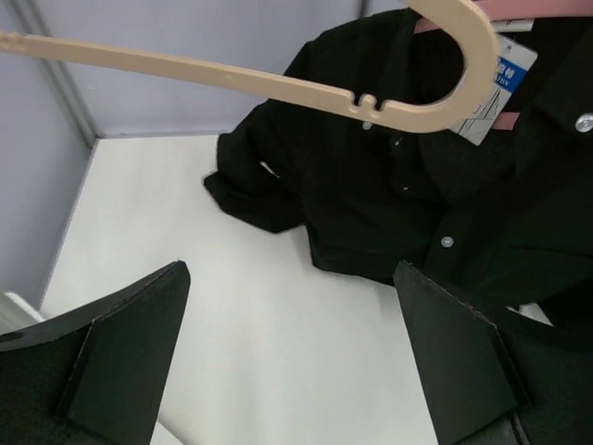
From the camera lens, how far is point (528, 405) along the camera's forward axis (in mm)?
67

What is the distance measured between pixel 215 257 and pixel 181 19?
1.241 ft

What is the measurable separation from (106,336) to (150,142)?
0.677 m

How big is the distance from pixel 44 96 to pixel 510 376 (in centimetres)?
72.6

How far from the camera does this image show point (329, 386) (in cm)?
43.2

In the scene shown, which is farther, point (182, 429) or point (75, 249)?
point (75, 249)

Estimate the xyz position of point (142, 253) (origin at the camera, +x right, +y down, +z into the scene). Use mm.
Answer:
(-232, 41, 536)

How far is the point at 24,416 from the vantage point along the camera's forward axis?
62 mm

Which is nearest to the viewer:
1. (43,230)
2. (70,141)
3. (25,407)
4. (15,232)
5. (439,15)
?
(25,407)

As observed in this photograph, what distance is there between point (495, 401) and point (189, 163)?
0.646 metres

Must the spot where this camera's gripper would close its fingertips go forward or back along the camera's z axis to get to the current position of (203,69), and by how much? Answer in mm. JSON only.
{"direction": "forward", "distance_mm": 113}

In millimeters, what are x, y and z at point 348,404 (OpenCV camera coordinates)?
(60, 209, 420)

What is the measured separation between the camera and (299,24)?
59.2 cm

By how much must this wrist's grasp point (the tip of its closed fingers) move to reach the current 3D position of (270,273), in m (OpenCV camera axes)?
(-0.038, 0.050, 0.374)

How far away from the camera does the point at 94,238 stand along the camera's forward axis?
0.548m

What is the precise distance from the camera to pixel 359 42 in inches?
14.18

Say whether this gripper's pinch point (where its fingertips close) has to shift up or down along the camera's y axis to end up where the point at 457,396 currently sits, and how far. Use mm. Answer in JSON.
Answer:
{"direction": "down", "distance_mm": 26}

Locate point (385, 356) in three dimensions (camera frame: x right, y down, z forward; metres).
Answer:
(0.112, 0.166, 0.457)

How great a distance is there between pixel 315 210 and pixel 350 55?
0.204m

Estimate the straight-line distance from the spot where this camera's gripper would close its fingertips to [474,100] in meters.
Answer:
0.147

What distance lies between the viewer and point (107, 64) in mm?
283

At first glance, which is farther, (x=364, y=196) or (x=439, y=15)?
(x=364, y=196)

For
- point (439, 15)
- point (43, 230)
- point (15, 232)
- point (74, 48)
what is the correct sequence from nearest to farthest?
point (439, 15)
point (74, 48)
point (15, 232)
point (43, 230)

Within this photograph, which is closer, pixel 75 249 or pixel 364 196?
pixel 364 196

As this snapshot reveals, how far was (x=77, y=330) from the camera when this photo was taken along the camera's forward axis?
7.8 centimetres

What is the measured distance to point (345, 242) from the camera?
0.481 meters

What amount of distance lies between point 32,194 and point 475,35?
613 millimetres
